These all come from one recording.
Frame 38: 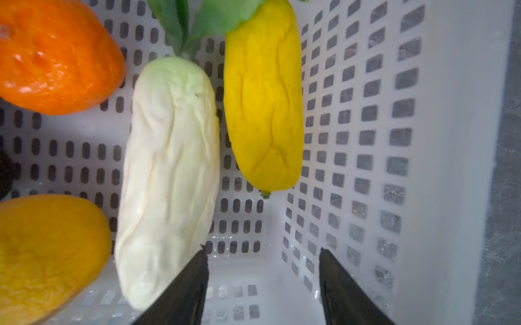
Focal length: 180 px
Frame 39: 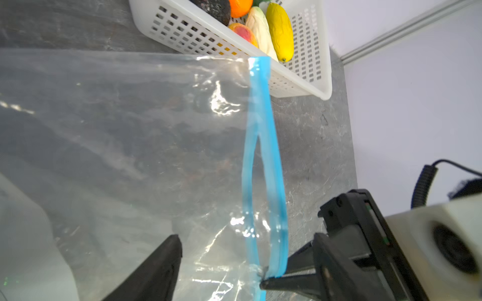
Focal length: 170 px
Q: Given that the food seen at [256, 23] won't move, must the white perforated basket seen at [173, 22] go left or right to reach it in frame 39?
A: right
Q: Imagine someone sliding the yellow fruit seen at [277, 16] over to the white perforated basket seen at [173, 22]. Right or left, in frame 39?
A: left
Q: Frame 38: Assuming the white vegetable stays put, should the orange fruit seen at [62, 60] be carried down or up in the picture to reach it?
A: down
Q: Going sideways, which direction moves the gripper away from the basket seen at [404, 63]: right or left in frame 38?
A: left
